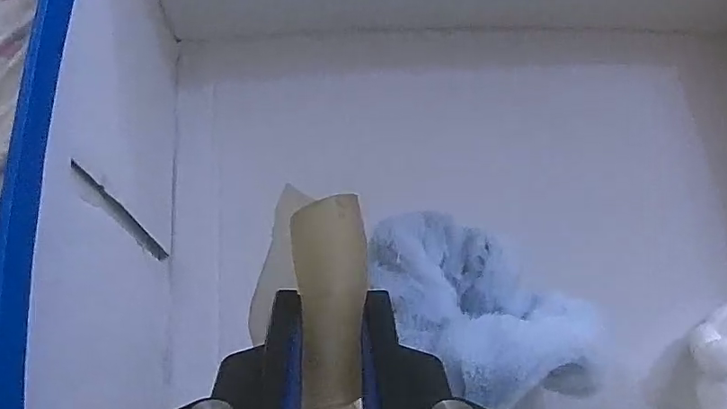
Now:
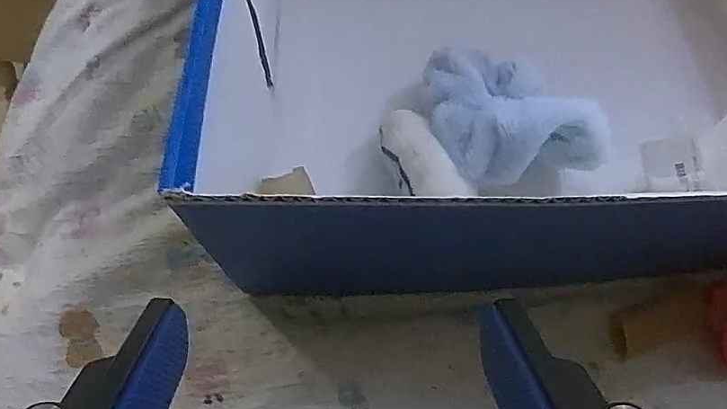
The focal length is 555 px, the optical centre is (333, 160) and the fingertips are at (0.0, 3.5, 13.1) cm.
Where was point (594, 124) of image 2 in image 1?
[593, 356]
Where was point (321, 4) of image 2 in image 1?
[228, 120]
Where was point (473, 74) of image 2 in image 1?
[429, 271]
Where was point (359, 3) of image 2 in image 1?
[281, 121]
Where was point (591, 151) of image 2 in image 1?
[588, 385]
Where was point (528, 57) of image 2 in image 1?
[503, 217]
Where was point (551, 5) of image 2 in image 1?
[534, 110]
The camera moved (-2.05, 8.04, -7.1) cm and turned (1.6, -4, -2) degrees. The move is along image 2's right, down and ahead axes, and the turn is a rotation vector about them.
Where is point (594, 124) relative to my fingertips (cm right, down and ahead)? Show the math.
In image 1: (593, 356)
Lens distortion: too large to triangulate
Depth ~ 20.8 cm
Right of the camera ~ 10.6 cm
Down from the camera ~ -1.5 cm
From the fingertips = (right, down, depth) - fingertips = (10.6, -1.5, 20.8) - (0.0, 3.5, 13.1) = (10.6, -5.0, 7.7) cm
If I closed now, would that point be between the fingertips? no
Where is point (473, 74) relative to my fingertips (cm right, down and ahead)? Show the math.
In image 1: (429, 271)
Lens distortion: small
Without the rotation = (429, 271) rotated by (-1.6, 4, 2) degrees = (466, 293)
Parallax in y = 293 - 74 = 219 px
Pixels from centre = 293 - 160 = 133 px
Depth = (focal length * move down - pixels from centre * move ahead) / parallax = (555 * 8.04 - 133 * (-7.1)) / 219 = (4462.2 - (-944.3)) / 219 = 5406.5 / 219 = 24.7 cm
Right of the camera ~ 6.4 cm
Down from the camera ~ -4.0 cm
From the fingertips = (right, down, depth) - fingertips = (6.4, -4.0, 24.7) - (0.0, 3.5, 13.1) = (6.4, -7.5, 11.6) cm
If I closed now, would that point be between the fingertips? no
